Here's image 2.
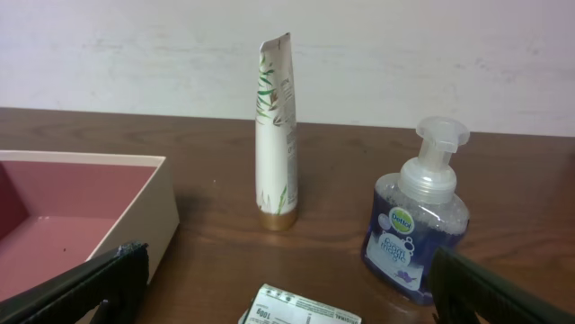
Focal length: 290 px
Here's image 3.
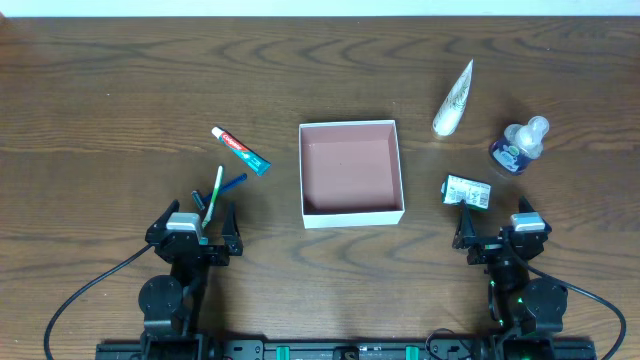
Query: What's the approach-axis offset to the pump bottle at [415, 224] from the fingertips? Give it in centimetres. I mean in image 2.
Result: 11.6 cm
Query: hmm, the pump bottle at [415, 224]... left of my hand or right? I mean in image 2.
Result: Right
